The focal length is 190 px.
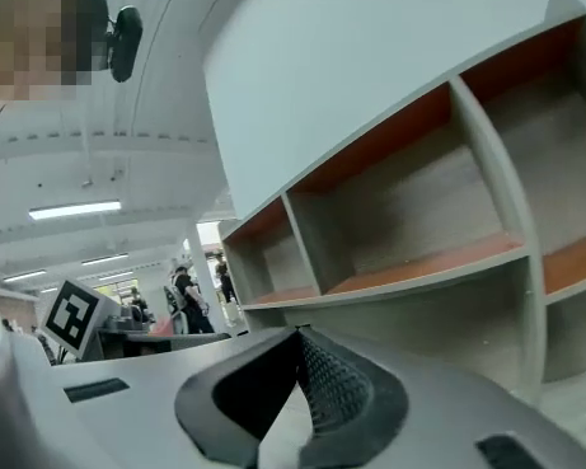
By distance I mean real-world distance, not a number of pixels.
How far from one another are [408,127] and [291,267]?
0.453 m

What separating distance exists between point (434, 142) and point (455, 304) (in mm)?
299

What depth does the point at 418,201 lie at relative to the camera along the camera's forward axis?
31.1 centimetres

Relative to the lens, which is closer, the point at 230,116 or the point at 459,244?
the point at 459,244

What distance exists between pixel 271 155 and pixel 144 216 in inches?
144.49

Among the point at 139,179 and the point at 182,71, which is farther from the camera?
the point at 139,179

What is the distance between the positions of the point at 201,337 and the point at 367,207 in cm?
36.5

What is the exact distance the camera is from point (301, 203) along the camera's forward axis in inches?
14.62

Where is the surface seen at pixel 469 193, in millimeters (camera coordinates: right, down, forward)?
(295, -67, 247)

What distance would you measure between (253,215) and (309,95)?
0.346 metres

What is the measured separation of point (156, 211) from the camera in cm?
324.2

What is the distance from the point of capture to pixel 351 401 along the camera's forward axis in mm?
61

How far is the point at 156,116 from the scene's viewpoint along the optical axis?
1.543 m

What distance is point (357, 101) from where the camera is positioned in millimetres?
354

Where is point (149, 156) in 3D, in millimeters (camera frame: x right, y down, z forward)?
(-1708, -907, 1883)

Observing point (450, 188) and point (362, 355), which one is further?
point (450, 188)

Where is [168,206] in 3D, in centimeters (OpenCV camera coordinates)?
(-238.8, -52.6, 330.4)

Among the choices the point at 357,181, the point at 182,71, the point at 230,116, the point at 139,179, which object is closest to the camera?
the point at 357,181

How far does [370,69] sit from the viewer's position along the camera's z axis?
317mm

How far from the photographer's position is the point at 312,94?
0.428 meters

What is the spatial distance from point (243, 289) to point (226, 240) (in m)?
0.155

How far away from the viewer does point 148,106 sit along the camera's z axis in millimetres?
1386

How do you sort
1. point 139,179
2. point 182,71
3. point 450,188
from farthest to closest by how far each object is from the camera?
point 139,179 > point 182,71 > point 450,188
